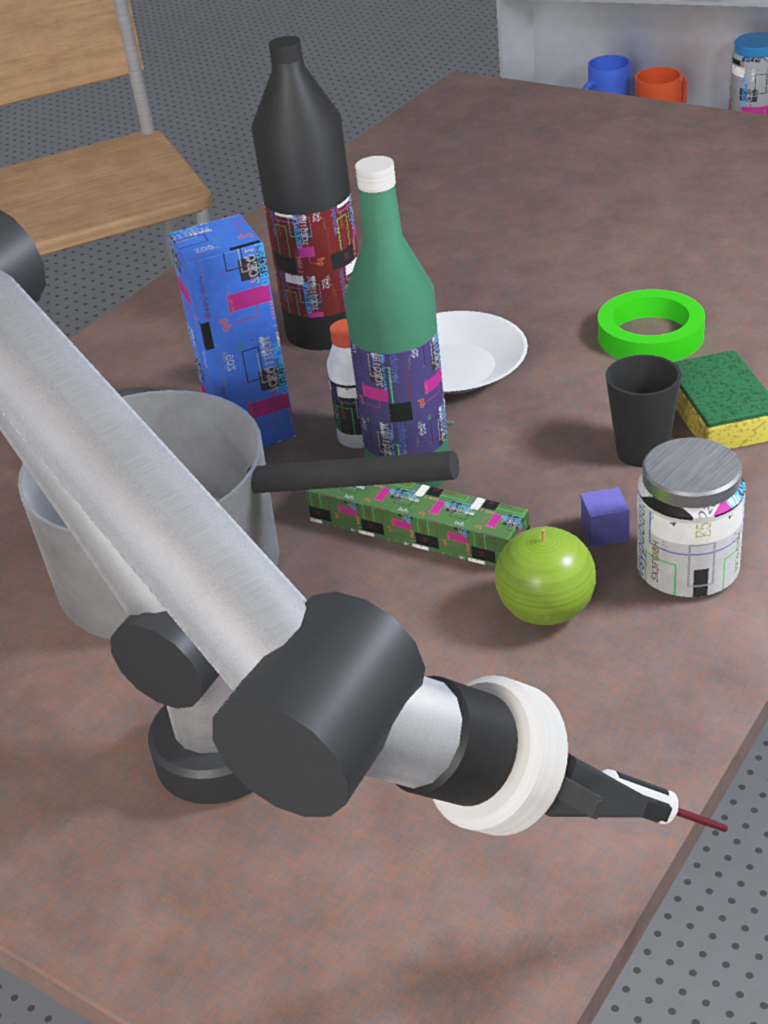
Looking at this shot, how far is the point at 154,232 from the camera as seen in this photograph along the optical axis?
375.1cm

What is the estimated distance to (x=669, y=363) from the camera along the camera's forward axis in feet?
4.043

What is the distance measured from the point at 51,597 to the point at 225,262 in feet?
1.065

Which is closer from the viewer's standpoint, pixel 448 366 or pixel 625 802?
pixel 625 802

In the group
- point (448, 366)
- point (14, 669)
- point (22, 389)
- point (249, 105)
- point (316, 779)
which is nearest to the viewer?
point (316, 779)

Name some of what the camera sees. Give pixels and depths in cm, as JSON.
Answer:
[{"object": "box", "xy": [422, 518], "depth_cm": 117.4}, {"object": "sponge", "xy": [723, 400], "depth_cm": 126.2}]

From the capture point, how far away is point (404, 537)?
3.929ft

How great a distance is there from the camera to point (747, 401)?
49.50 inches

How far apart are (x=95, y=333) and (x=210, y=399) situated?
391mm

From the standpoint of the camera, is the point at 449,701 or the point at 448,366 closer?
the point at 449,701

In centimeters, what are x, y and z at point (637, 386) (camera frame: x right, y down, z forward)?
(22.8, -11.3, 126.0)

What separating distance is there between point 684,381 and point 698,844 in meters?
0.952

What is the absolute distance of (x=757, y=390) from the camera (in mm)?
1269

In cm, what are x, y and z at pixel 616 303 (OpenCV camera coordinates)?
(23.8, -21.3, 143.6)

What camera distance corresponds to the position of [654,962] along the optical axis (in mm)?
1870

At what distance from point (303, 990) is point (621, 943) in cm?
20.0

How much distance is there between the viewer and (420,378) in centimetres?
118.7

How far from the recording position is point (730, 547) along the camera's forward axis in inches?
42.83
